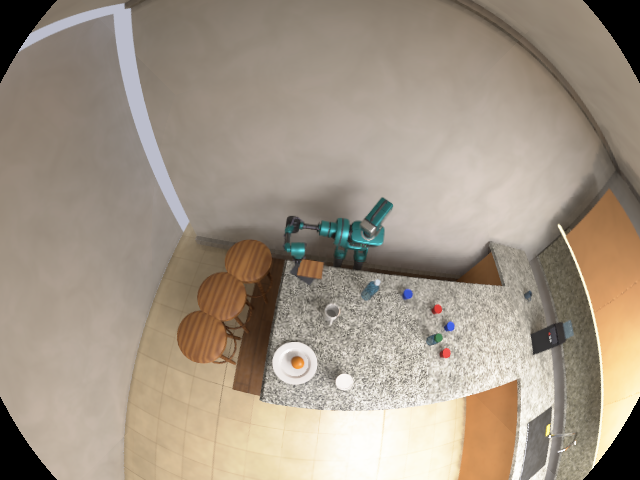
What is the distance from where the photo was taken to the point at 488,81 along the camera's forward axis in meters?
0.741

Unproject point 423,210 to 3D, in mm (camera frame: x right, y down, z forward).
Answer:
(897, -256, 1701)

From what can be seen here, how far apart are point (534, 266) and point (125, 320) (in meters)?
5.115

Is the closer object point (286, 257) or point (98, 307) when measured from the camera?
point (98, 307)

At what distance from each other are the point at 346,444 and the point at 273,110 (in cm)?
281.1

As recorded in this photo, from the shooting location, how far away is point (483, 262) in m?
2.024

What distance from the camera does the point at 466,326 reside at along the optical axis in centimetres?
127.3

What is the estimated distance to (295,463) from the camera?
120.2 cm

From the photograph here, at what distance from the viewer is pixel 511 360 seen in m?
1.090

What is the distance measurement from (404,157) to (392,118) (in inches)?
12.11

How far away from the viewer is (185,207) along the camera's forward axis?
1.972 meters

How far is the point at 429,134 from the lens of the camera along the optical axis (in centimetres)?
114.9

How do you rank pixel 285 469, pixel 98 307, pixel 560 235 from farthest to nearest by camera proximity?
pixel 560 235
pixel 285 469
pixel 98 307

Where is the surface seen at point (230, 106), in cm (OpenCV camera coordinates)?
(-58.0, -86.5, 112.0)

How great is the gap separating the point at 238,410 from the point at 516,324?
2722mm

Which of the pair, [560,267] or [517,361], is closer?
[517,361]

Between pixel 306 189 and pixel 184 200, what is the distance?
1.307 metres

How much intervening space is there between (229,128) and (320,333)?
146.4cm

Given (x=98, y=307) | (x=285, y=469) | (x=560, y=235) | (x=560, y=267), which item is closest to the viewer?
(x=98, y=307)

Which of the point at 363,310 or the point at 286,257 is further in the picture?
the point at 286,257

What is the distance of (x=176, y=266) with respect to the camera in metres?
2.213

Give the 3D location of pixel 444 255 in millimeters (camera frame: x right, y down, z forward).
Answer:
(1446, 180, 2202)

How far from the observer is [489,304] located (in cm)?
139.7
